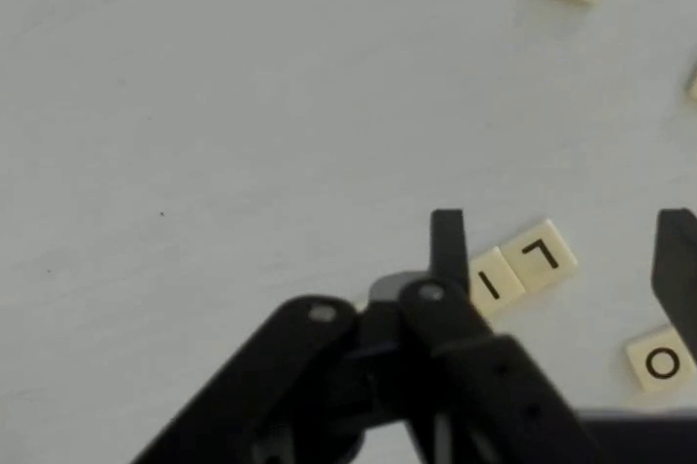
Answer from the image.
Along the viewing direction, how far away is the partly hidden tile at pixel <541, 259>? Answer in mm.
231 millimeters.
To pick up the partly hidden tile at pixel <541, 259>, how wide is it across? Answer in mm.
19 millimeters.
